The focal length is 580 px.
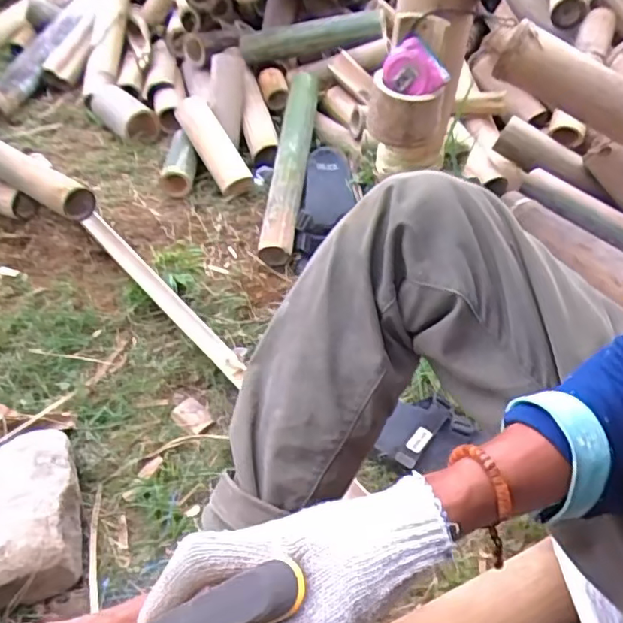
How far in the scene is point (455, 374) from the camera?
454 millimetres

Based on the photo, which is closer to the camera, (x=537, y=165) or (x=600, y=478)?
(x=600, y=478)

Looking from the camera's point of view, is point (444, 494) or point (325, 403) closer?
point (444, 494)

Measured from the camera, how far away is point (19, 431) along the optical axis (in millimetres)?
756

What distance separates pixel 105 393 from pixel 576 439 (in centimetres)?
67.6

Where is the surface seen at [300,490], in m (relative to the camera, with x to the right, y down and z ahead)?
(-0.009, 0.151, 0.487)

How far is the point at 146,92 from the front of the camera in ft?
4.05

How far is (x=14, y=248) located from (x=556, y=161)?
0.94 meters

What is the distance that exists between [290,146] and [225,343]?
42.1cm

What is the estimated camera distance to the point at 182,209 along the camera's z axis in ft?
3.42

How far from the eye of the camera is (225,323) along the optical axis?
2.948 ft

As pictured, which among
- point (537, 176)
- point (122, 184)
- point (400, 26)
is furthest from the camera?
point (122, 184)

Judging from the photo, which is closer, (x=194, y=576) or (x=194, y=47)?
(x=194, y=576)

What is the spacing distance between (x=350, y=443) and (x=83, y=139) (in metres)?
1.01

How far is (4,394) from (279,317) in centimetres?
49.8

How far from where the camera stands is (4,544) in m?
0.63

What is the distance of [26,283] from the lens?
0.93 m

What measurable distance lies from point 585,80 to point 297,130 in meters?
0.50

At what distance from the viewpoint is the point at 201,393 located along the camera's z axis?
864 mm

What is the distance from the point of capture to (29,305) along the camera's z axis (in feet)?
2.94

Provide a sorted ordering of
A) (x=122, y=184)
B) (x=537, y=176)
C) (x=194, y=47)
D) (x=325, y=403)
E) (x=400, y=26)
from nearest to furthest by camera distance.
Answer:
1. (x=325, y=403)
2. (x=400, y=26)
3. (x=537, y=176)
4. (x=122, y=184)
5. (x=194, y=47)

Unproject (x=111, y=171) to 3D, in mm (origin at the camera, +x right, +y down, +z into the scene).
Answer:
(-390, -273, 1126)

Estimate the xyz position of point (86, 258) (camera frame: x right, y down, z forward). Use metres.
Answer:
(-0.377, -0.089, 0.969)
